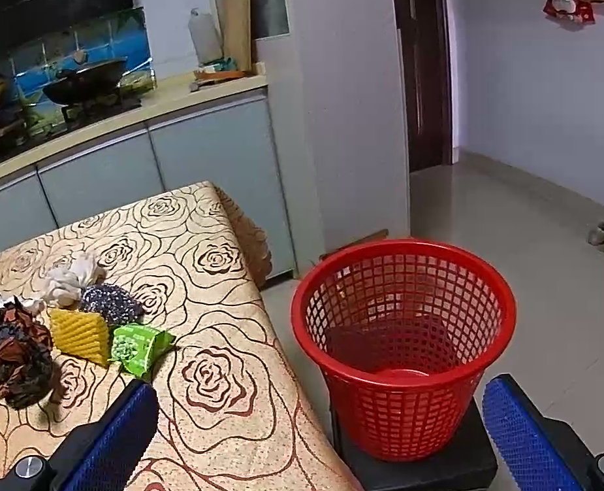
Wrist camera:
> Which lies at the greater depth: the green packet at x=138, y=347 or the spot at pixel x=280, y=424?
green packet at x=138, y=347
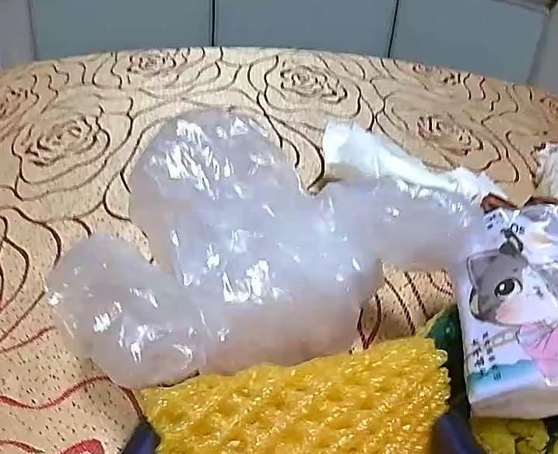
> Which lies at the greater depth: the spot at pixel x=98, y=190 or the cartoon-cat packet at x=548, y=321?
spot at pixel x=98, y=190
